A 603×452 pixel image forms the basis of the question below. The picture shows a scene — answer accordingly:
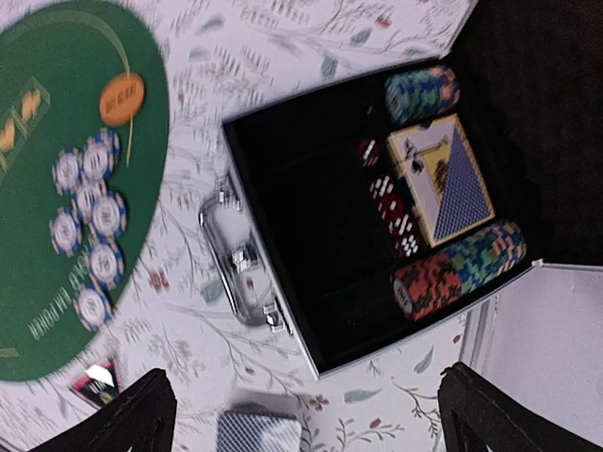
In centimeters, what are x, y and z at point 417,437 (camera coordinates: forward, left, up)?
(23.1, -10.2, -19.1)

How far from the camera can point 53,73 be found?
25.7 centimetres

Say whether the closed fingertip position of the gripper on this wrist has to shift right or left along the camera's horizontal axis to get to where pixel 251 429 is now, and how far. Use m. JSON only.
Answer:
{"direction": "left", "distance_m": 0.041}

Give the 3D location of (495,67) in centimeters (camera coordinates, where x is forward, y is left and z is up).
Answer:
(18.3, -13.8, 11.2)

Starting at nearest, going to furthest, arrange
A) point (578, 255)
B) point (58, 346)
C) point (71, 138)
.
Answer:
point (578, 255)
point (58, 346)
point (71, 138)

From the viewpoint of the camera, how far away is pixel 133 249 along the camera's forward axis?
240 mm

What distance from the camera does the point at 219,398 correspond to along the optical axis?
23.0 cm

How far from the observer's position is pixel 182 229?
0.24 m

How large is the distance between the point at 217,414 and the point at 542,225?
307 mm

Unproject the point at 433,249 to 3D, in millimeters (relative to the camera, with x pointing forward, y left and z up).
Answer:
(227, -98, -19)

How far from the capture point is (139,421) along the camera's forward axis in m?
0.07

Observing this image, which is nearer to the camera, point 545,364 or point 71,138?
point 545,364

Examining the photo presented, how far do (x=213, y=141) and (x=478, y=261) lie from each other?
22.6 centimetres

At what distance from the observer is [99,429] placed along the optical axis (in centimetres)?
5.5

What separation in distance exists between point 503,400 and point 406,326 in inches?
6.19

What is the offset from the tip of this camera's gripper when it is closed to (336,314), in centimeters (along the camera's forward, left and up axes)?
(12.5, -2.2, -1.1)

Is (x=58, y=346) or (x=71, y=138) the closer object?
(x=58, y=346)

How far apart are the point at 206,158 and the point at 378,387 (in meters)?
0.23

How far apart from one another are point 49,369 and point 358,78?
0.39 meters

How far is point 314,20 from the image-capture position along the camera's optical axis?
0.894 feet

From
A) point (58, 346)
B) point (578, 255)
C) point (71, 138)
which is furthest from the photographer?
point (71, 138)

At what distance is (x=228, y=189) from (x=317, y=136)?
0.256ft

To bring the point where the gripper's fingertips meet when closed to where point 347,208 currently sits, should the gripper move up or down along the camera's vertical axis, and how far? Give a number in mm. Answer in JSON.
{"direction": "up", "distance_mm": 64}

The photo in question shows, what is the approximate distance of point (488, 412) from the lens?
0.211ft

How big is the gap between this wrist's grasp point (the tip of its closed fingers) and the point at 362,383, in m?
0.17

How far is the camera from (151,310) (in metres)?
0.24
